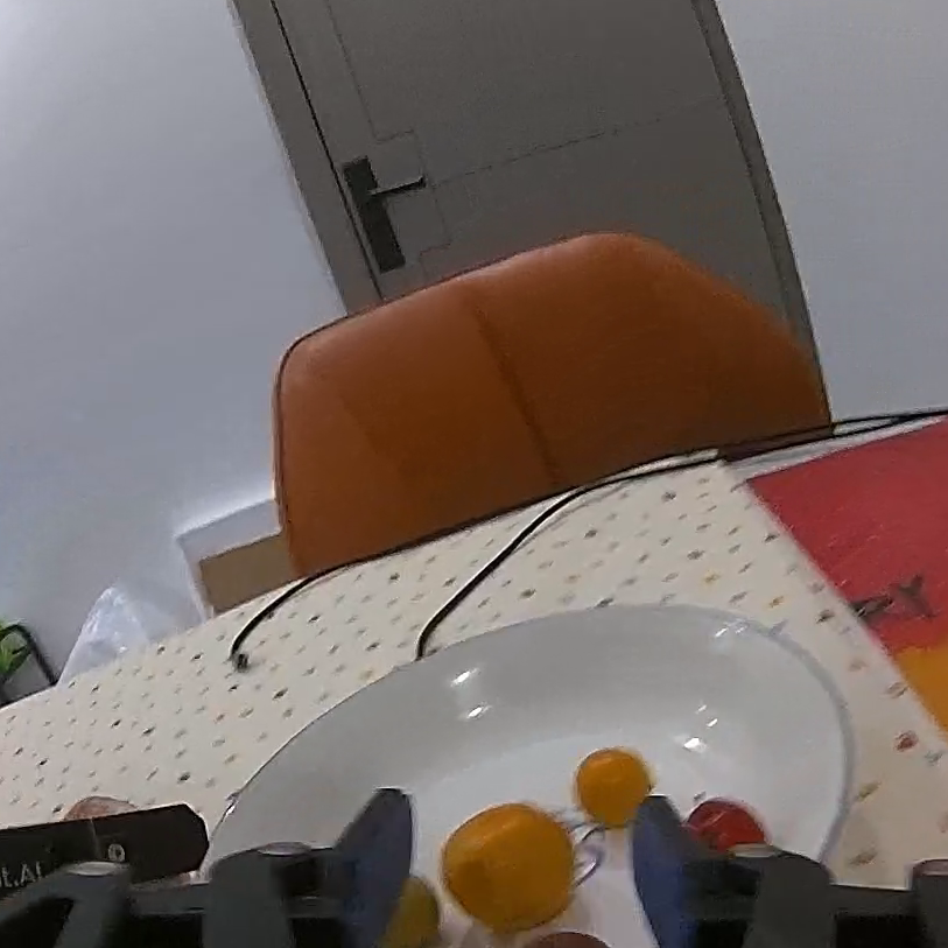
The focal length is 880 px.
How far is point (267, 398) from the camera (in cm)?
167.6
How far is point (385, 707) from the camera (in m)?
0.332
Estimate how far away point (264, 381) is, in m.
1.661
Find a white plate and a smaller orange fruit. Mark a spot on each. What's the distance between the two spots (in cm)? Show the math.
White plate: at (729, 709), depth ≈ 27.8 cm
Smaller orange fruit: at (612, 778), depth ≈ 26.2 cm
Difference across the image ≈ 4.4 cm
Depth difference = 27.8 - 26.2 = 1.6 cm
Straight-line distance = √(difference across the image² + depth difference²) = √(4.4² + 1.6²) = 4.7 cm
